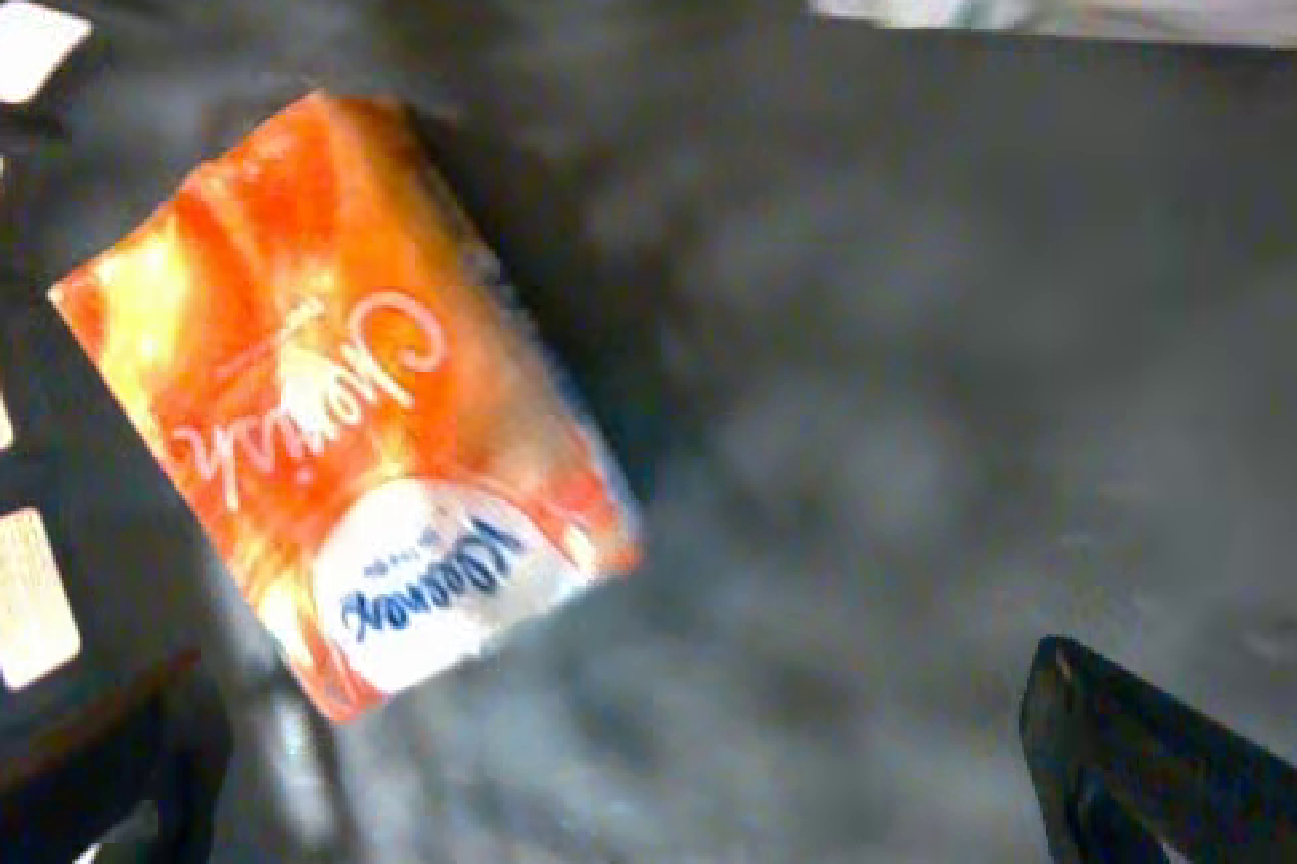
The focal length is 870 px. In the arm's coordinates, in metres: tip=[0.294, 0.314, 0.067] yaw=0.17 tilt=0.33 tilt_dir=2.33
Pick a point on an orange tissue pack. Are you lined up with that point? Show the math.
Orange tissue pack: at (303, 333)
Spot straight below the gripper: (675, 553)
Gap right in the image ~ -0.044 m
Gap up in the image ~ 0.037 m
Image right, in the arm's axes = (cos(yaw), sin(yaw)) = (cos(0.17), sin(0.17)) = (0.986, 0.169)
Image up, in the arm's axes = (-sin(yaw), cos(yaw)) = (-0.169, 0.986)
Move = gap right * image right + gap up * image up = -0.044 * (0.986, 0.169) + 0.037 * (-0.169, 0.986) = (-0.050, 0.029) m
Target = tip + move = (0.294, 0.314) + (-0.050, 0.029) = (0.244, 0.343) m
Length of the move = sqrt((-0.050)**2 + 0.029**2) = 0.058 m
Lined up (within 0.02 m)? 0.058 >= 0.02, so no
